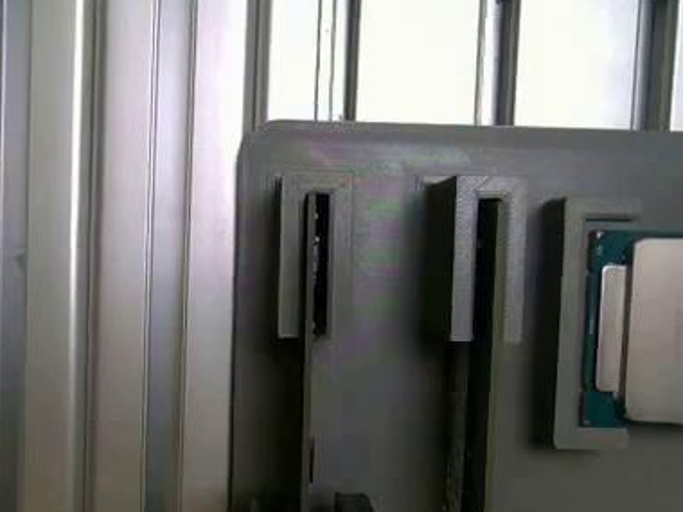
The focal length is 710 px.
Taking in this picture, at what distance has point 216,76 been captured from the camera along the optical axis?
17.7 cm

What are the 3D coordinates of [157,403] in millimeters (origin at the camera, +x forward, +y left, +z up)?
(174, 47, -37)

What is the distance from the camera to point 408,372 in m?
0.174

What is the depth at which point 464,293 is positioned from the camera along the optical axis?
154mm

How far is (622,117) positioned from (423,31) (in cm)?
5.5

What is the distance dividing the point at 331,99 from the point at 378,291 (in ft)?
0.164

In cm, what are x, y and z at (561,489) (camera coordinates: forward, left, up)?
(17.8, -5.4, -5.8)

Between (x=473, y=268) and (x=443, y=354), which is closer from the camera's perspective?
(x=473, y=268)

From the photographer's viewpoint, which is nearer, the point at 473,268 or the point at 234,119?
the point at 473,268

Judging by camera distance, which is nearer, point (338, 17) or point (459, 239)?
point (459, 239)

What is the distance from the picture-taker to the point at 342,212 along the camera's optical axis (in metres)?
0.152

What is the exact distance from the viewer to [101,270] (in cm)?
17.2

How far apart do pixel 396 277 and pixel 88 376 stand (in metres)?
0.081

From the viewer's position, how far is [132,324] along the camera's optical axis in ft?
0.566

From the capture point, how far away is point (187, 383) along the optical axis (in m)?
0.173

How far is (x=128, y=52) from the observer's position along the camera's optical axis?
17.5 cm

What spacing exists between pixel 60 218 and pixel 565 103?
5.10 inches
